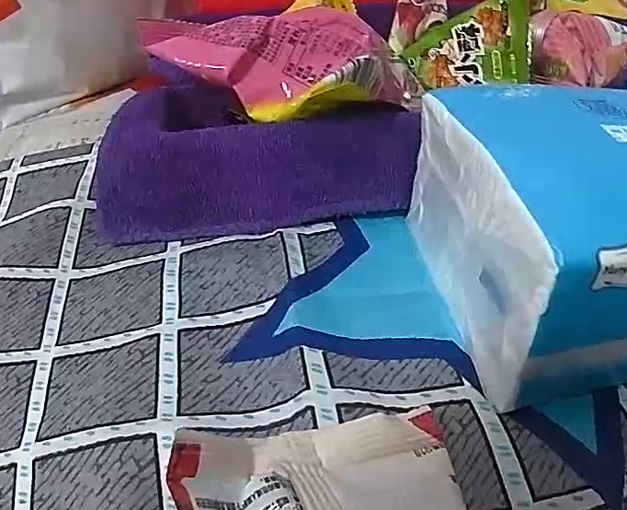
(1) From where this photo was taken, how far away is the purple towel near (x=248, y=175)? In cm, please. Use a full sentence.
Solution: Looking through the camera, the purple towel near (x=248, y=175) is about 19.2 centimeters away.
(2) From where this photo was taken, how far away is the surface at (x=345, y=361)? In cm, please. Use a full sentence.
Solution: Looking through the camera, the surface at (x=345, y=361) is about 15.1 centimeters away.
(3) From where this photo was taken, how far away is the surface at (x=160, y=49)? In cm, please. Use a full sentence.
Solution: Looking through the camera, the surface at (x=160, y=49) is about 20.5 centimeters away.
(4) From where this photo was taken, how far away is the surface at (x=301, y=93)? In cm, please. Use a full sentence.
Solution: Looking through the camera, the surface at (x=301, y=93) is about 19.6 centimeters away.
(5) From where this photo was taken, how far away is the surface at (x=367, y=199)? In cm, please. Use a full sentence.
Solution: Looking through the camera, the surface at (x=367, y=199) is about 19.8 centimeters away.
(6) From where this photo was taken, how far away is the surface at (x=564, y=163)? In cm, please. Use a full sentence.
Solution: Looking through the camera, the surface at (x=564, y=163) is about 12.4 centimeters away.
